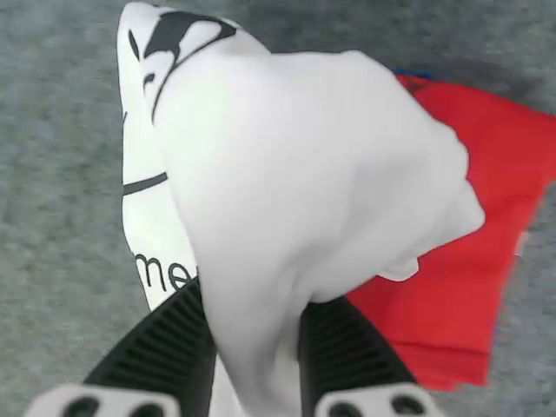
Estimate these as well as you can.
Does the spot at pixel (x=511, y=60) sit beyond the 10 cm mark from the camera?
Yes
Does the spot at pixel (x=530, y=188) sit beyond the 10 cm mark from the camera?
Yes
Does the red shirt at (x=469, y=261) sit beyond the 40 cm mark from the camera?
No
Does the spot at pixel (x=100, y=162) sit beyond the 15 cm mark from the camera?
Yes
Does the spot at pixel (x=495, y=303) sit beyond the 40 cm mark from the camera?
No
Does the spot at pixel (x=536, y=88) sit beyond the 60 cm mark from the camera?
No
